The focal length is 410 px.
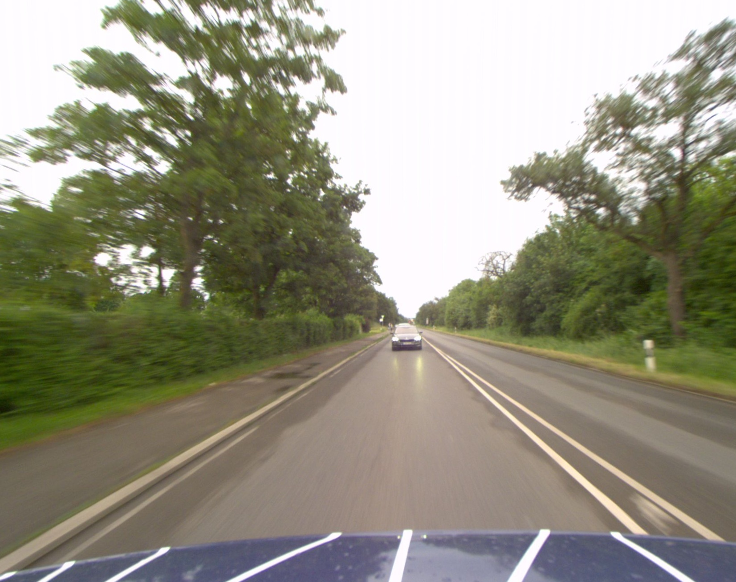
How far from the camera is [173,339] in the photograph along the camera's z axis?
1146 cm

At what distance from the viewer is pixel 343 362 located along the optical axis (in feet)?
56.1

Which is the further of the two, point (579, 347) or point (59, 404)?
point (579, 347)

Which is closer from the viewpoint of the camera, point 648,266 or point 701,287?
point 701,287

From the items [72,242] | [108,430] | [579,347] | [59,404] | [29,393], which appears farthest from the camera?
[579,347]

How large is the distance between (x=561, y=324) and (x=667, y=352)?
450 inches

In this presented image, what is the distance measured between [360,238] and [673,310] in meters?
27.5

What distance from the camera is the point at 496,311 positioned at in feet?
156

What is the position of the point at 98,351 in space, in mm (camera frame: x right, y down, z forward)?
(-5681, 1344, 9227)

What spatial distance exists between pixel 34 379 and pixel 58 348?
678 millimetres

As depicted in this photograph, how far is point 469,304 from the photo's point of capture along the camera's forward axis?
208 feet

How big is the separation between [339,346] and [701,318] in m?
20.6

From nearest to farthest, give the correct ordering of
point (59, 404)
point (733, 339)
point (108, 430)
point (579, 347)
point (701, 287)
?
point (108, 430) → point (59, 404) → point (733, 339) → point (701, 287) → point (579, 347)

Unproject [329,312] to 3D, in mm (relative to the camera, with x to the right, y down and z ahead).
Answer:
(-3275, 2076, 38089)

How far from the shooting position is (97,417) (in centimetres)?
734

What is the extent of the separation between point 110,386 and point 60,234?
3.16m

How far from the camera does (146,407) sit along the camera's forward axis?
326 inches

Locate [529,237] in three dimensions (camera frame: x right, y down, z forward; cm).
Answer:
(1314, -429, 3199)

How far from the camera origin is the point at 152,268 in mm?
15997

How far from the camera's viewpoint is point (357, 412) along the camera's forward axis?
7.68 m

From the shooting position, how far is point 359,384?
37.0 feet

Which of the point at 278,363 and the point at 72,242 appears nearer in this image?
the point at 72,242

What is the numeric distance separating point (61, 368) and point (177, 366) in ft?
11.8
